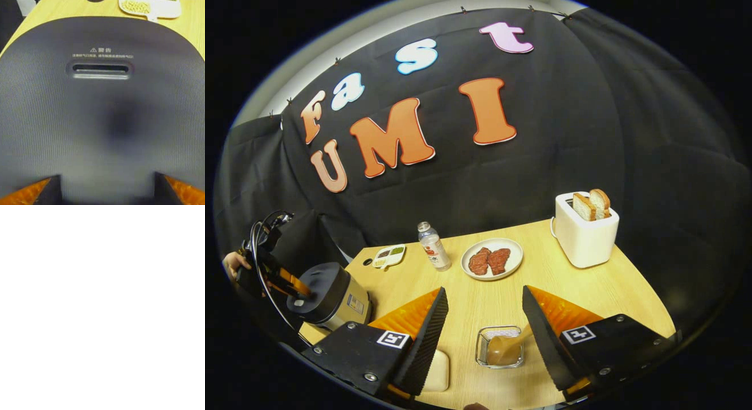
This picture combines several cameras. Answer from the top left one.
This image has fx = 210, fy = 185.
Camera distance of the rice cooker seen at (x=99, y=124), in m?
Answer:
Roughly 0.172m
Using depth, how far is the point at (x=199, y=39) from the rice cooker seen at (x=99, y=124), in m?
Answer:
Roughly 0.376m
Estimate the distance from the camera to the point at (x=23, y=78). In m, please.
Answer:
Roughly 0.189m
Distance of the point at (x=23, y=78) relative to the point at (x=100, y=67), in m?
Answer:
Roughly 0.076m
Please tell me the depth of the point at (x=89, y=51) as seen from the camera. In m, please.
Answer:
Roughly 0.198m
Say the depth of the point at (x=100, y=67). In m, please.
Answer:
Roughly 0.195m
Which has the lower depth value, the point at (x=140, y=127) or the point at (x=199, y=39)?
Answer:
The point at (x=140, y=127)
